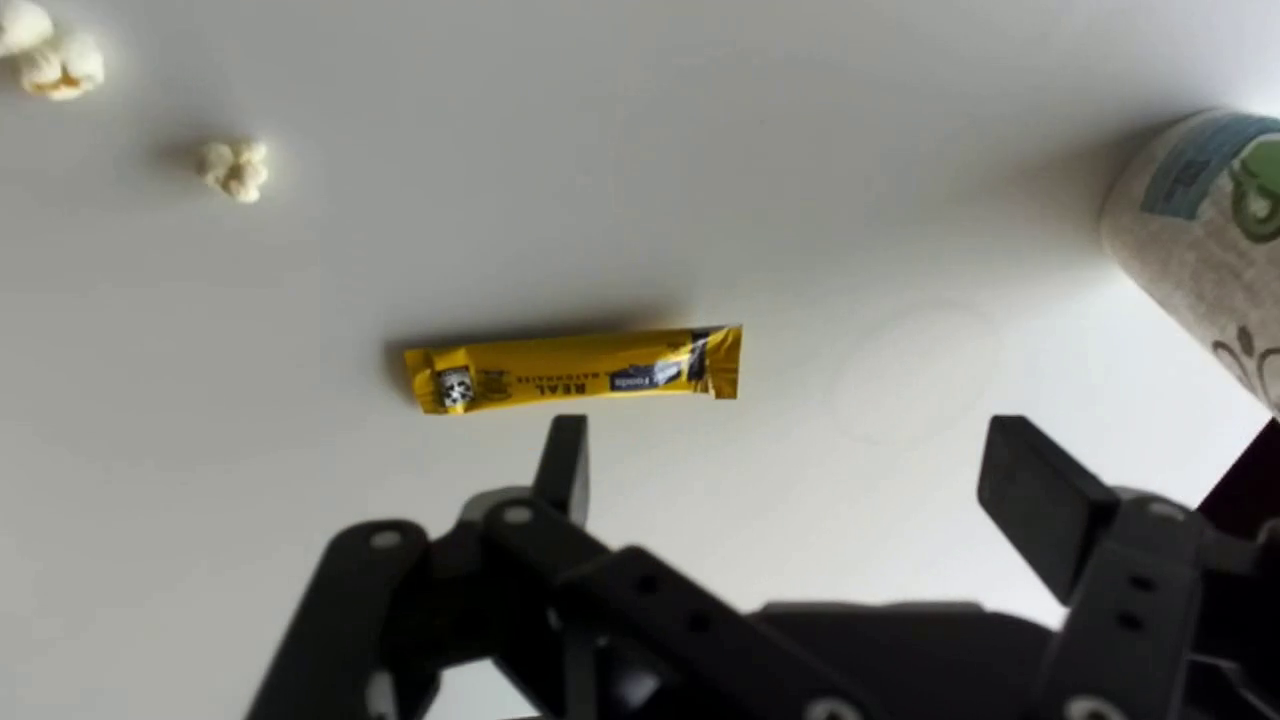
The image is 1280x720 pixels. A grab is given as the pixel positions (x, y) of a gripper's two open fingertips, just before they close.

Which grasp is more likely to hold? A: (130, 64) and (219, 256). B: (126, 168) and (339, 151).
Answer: B

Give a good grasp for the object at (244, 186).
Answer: [[216, 101], [253, 220]]

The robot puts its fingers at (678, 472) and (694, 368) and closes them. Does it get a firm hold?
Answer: No

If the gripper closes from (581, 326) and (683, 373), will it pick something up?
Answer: No

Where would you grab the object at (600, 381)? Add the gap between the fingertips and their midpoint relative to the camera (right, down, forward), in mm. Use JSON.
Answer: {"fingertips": [[572, 303], [582, 402]], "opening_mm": 41, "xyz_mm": [-23, -2, 246]}

